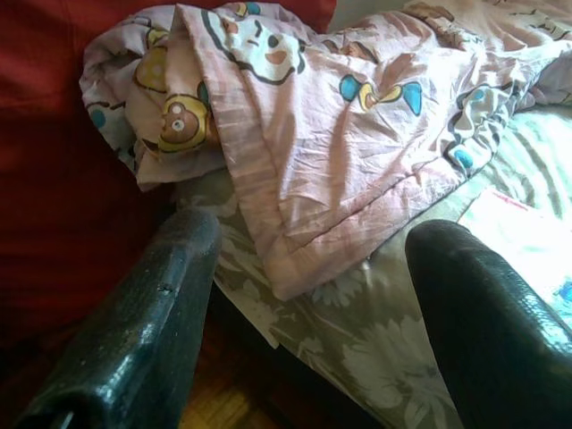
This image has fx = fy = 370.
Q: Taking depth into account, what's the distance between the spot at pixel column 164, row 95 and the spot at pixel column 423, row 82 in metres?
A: The distance is about 0.352 metres.
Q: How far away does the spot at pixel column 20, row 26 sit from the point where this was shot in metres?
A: About 0.450 metres.
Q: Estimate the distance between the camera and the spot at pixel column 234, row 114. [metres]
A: The camera is 0.431 metres from the spot at pixel column 234, row 114.
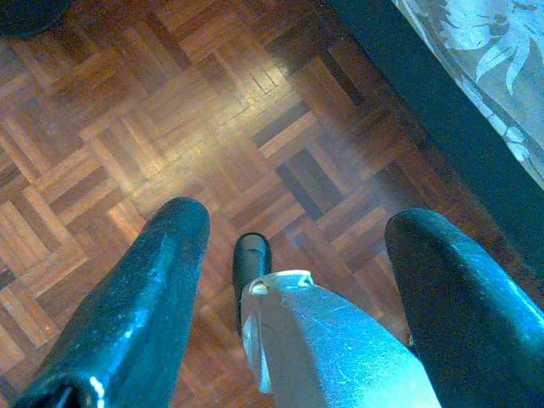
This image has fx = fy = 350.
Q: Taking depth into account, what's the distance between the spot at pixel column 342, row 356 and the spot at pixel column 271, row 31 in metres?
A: The distance is about 0.649 metres.
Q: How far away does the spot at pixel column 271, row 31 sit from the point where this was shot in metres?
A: About 0.661 metres.
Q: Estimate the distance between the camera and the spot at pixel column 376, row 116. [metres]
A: The camera is 0.667 metres from the spot at pixel column 376, row 116.
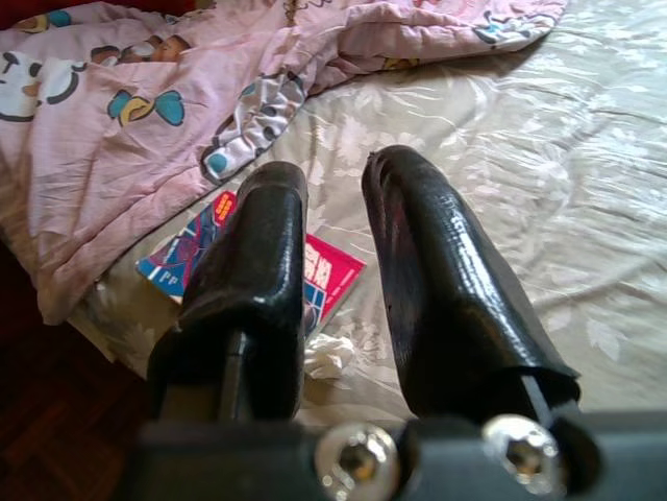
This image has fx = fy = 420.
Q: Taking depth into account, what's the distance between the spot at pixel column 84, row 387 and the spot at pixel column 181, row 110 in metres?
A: The distance is about 0.615 metres.
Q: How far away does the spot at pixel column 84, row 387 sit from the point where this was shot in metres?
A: About 0.835 metres.
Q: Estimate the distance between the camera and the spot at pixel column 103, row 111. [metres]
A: The camera is 0.586 metres from the spot at pixel column 103, row 111.
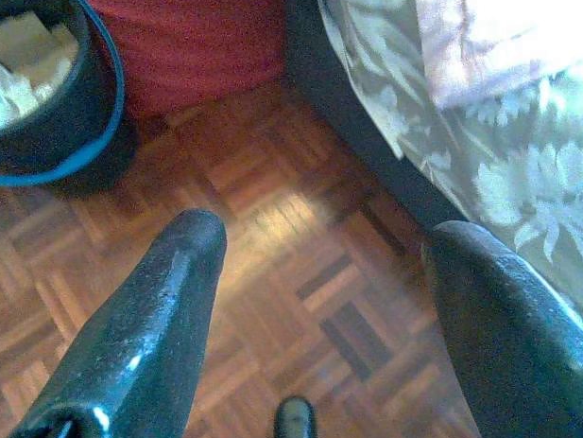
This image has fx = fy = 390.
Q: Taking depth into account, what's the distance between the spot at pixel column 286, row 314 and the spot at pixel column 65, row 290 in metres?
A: The distance is about 0.412 metres.
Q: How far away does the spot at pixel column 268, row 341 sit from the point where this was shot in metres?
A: About 0.686 metres.
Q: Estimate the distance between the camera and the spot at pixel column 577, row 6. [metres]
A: The camera is 0.347 metres from the spot at pixel column 577, row 6.
